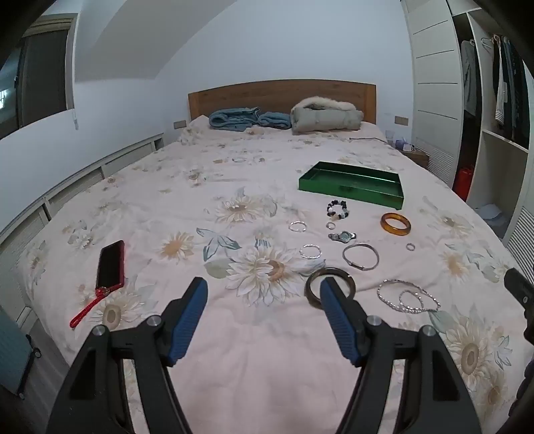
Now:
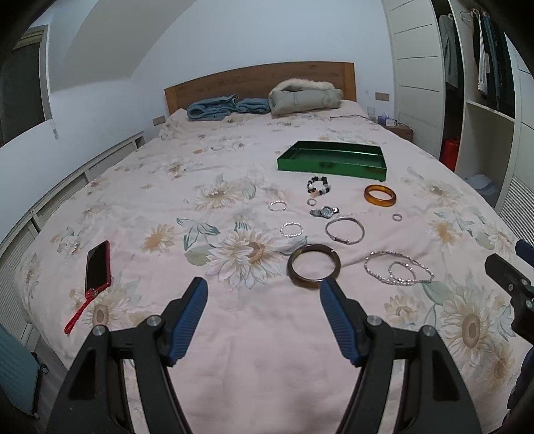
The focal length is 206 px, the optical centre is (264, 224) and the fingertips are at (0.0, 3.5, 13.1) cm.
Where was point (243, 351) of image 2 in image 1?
[255, 366]
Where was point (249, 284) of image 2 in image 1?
[267, 301]
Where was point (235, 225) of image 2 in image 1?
[255, 241]
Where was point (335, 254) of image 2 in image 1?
[351, 279]
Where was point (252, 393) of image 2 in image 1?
[260, 406]
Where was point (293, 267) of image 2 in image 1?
[310, 288]
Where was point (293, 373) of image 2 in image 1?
[302, 389]
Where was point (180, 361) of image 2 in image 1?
[181, 363]
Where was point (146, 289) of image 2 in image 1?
[162, 295]
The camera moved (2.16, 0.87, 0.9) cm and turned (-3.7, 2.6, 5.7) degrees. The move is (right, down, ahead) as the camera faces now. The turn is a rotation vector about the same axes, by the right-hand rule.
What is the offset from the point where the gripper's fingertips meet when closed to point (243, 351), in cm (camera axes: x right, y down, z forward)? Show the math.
In image 1: (255, 366)
Lens distortion: too large to triangulate
Estimated depth ~ 19.9 cm
Right of the camera ~ -2.4 cm
Down from the camera ~ 14.2 cm
From the fingertips = (right, down, depth) - fingertips = (-2.4, 14.2, 19.9) - (0.0, 3.5, 13.1) = (-2.4, 10.7, 6.8) cm
Between the fingers? no
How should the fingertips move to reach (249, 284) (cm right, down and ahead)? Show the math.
In image 1: (267, 301)
Lens distortion: small
With the camera's turn undone = (267, 301) rotated by (3.7, -2.6, -5.7) degrees = (265, 286)
Disparity in x = 265 - 249 = 16 px
Pixels from centre = 265 - 264 = 1 px
Depth = (focal length * move right - pixels from centre * move ahead) / disparity = (206 * 2.16 - 1 * 0.9) / 16 = (444.96 - 0.9) / 16 = 444.06 / 16 = 27.8 cm
Right of the camera ~ -2.1 cm
Down from the camera ~ 8.3 cm
From the fingertips = (right, down, depth) - fingertips = (-2.1, 8.3, 27.8) - (0.0, 3.5, 13.1) = (-2.1, 4.8, 14.7) cm
Between the fingers? no
